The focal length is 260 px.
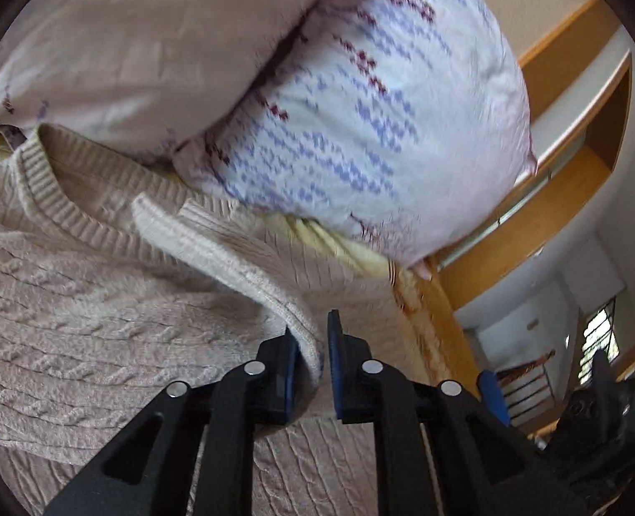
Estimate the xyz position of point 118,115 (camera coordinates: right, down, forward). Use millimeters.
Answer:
(-129, -92, 108)

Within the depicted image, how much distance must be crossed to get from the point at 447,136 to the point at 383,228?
0.436 ft

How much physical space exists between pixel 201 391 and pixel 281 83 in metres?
0.225

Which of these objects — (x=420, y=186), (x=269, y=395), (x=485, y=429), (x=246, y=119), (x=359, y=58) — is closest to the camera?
(x=485, y=429)

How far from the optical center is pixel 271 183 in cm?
22.9

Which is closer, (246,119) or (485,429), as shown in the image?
(485,429)

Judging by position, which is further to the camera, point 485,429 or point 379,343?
point 379,343

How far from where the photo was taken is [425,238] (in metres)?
0.328

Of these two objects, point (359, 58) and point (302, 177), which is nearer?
point (359, 58)

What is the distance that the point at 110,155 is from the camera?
127 mm

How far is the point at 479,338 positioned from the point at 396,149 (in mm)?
4539

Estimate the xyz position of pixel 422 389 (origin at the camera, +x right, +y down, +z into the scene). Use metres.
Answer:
(0.035, 0.043, 0.071)

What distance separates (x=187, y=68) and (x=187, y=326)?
0.163 metres

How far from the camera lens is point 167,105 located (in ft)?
0.418

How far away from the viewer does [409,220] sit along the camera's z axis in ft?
0.962

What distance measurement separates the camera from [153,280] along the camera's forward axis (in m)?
0.128

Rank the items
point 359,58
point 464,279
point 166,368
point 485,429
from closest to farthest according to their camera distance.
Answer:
point 485,429
point 166,368
point 359,58
point 464,279

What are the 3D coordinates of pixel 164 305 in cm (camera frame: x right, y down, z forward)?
(-8.6, 2.7, 12.4)

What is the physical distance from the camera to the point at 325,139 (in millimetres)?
211

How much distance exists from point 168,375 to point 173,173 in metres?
0.174

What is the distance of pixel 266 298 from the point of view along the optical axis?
9.8cm

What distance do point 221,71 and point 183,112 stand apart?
40 mm

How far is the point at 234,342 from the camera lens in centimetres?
14.1
